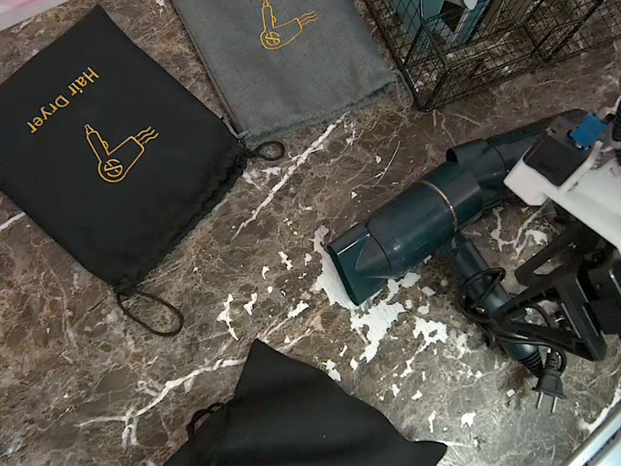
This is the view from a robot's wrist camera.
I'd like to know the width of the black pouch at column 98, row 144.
24.1 centimetres
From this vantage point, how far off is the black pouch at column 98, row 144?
43.3 centimetres
